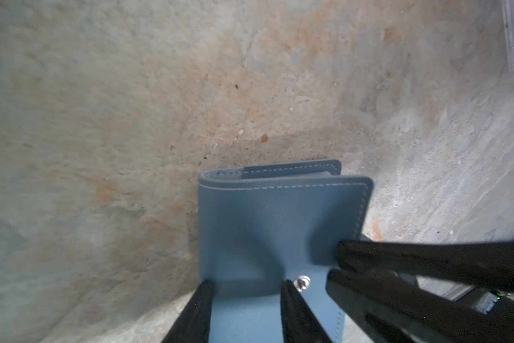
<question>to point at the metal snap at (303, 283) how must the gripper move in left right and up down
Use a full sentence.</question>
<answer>In the plane at right angles to the fingers, the tool must move to align with the metal snap at (303, 283) by 3.0 centimeters right and 0.1 centimeters up.</answer>
